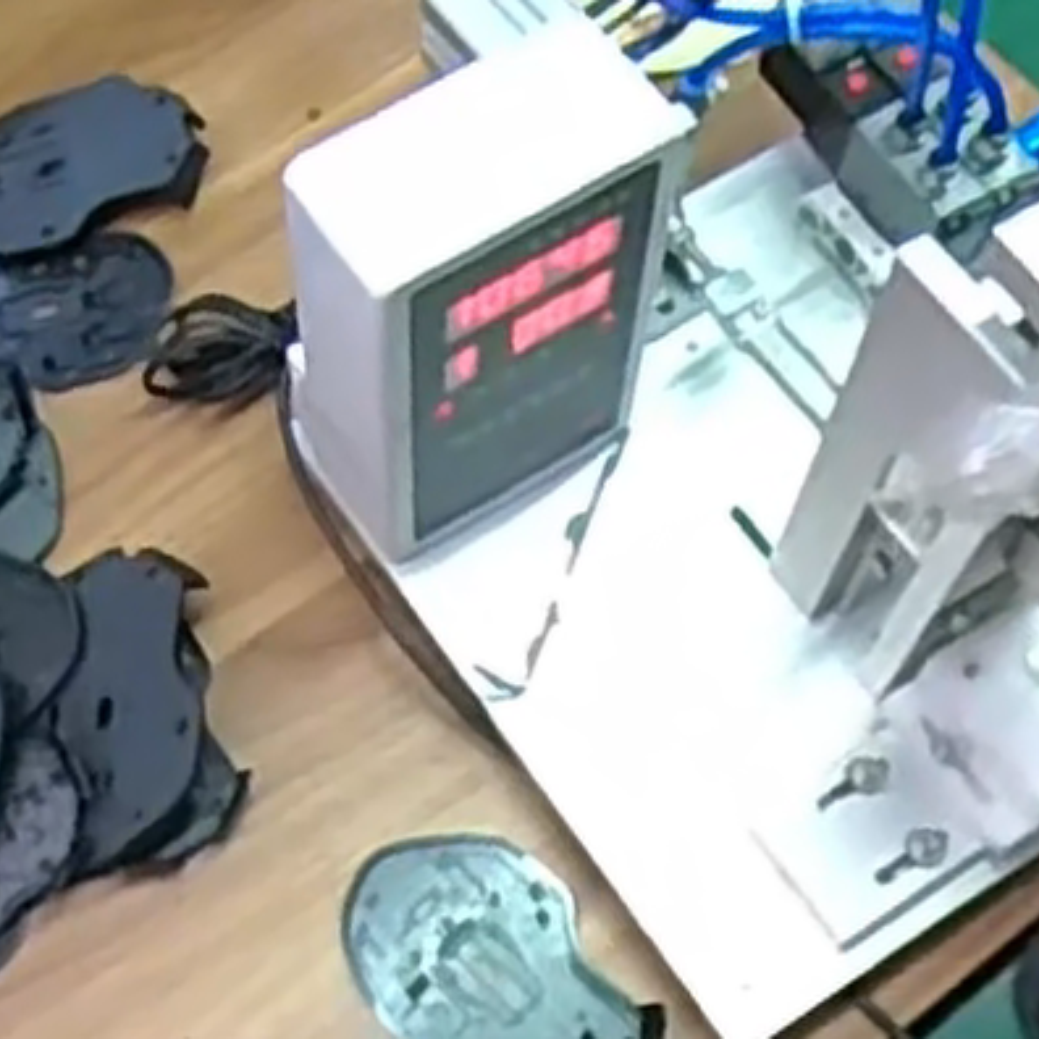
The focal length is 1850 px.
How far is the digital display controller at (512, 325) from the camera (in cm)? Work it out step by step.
Edges: (481, 58), (481, 520)
Physical size ~ 15.4 cm
Size in the image = 520 - 58 = 462 px
Depth = focal length * physical size / size in the image = 1850 * 15.4 / 462 = 61.7 cm
